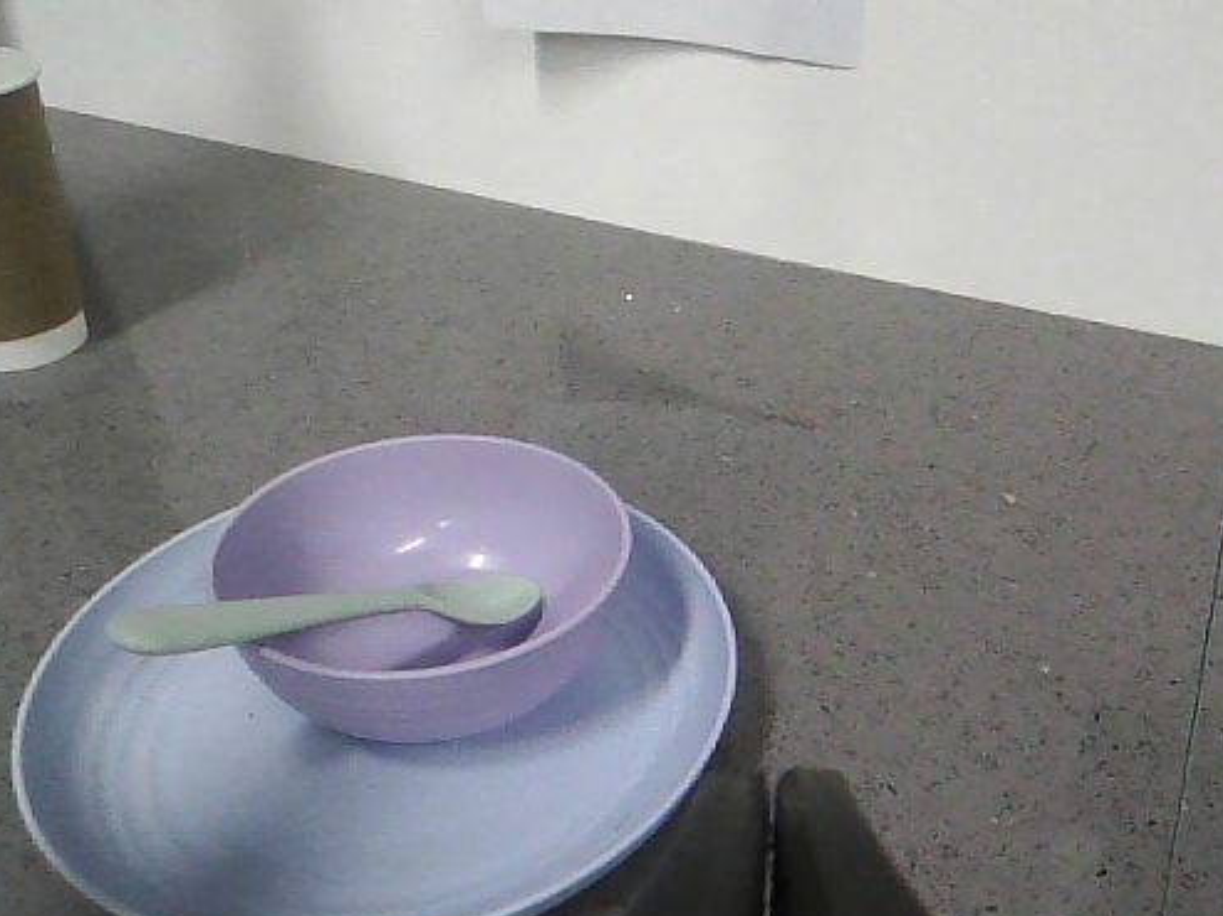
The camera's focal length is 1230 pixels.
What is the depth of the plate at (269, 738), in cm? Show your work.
True size ~ 20.6 cm
Endpoints: (13, 740), (718, 736)
Apparent size = sqrt((718 - 13)**2 + (740 - 736)**2) = 705 px
Depth = focal length * true size / apparent size = 1230 * 20.6 / 705 = 35.9 cm
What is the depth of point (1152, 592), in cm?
48.7
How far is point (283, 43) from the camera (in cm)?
77.1
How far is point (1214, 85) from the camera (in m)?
0.589
